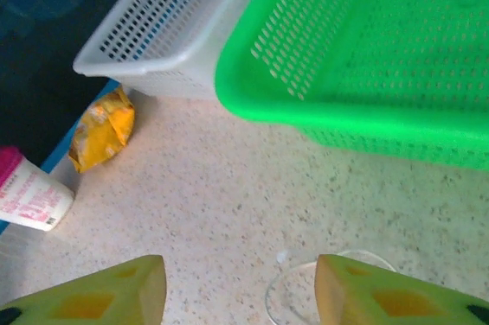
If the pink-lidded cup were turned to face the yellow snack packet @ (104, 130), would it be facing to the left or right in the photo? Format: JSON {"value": "right"}
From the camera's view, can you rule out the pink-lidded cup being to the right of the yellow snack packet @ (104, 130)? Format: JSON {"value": "yes"}
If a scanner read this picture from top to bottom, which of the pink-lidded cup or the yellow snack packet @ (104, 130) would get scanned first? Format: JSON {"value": "the yellow snack packet"}
